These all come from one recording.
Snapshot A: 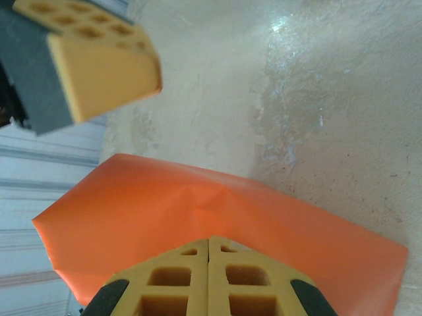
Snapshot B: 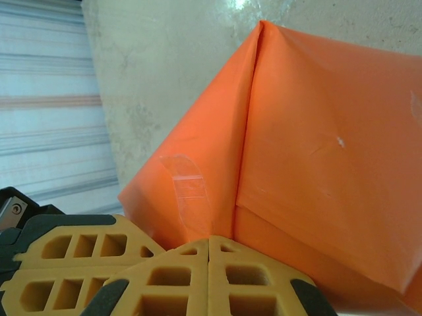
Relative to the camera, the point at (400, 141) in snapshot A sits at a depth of 0.18 metres.
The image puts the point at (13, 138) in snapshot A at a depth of 0.58 metres.
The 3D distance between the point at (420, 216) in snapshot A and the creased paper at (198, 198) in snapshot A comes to 0.15 metres.
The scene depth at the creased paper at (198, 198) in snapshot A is 0.13 metres.
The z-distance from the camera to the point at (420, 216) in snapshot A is 0.17 metres.
